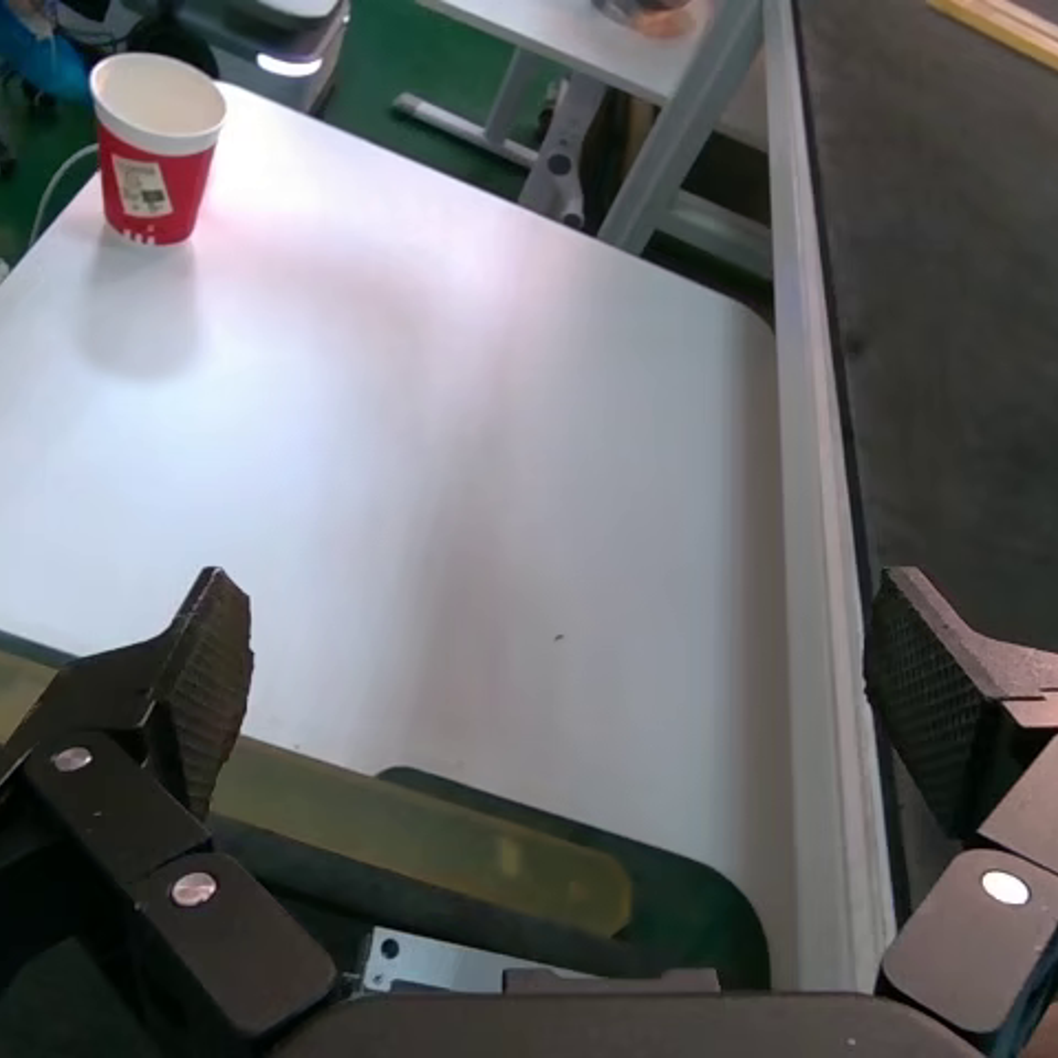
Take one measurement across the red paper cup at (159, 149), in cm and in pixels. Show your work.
Physical size ≈ 7.7 cm
Opposite edges: (98, 149), (214, 149)
Size in pixels = 214 − 98 = 116 px
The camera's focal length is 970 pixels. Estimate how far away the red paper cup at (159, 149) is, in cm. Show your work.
Distance from the camera = focal length × physical size / size in pixels = 970 × 7.7 / 116 = 64.4 cm
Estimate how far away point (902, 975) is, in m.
0.073
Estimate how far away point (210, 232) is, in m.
0.732
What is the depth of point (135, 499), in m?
0.570
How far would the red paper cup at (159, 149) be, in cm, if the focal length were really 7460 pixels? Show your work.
Distance from the camera = focal length × physical size / size in pixels = 7460 × 7.7 / 116 = 495.2 cm
